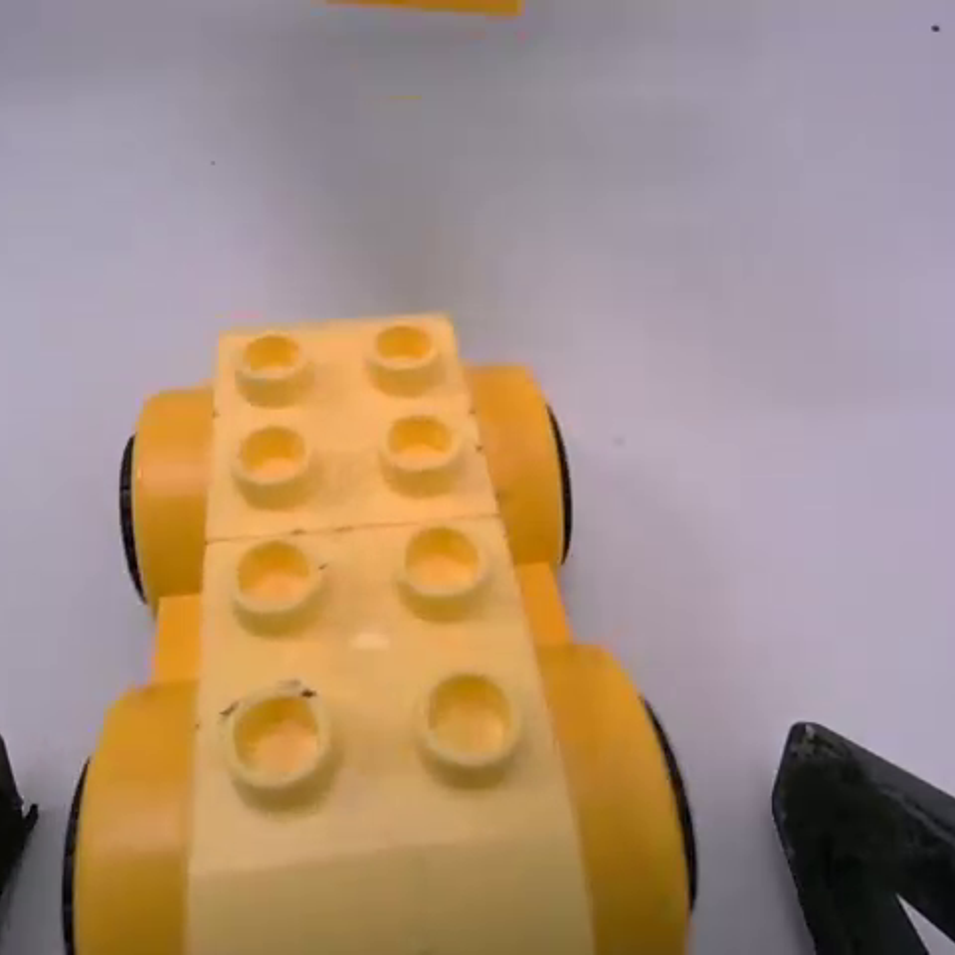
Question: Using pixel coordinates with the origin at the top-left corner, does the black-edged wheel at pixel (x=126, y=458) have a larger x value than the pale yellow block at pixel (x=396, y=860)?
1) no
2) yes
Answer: 1

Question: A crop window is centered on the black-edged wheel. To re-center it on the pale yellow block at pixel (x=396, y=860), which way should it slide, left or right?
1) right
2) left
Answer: 1

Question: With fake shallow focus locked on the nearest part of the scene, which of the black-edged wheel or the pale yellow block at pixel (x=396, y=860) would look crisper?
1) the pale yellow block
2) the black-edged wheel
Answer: 1

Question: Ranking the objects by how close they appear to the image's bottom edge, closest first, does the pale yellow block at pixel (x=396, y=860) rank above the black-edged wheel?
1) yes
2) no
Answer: 1

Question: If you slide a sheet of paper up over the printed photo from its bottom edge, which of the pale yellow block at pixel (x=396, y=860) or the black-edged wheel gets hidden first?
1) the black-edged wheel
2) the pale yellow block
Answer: 2

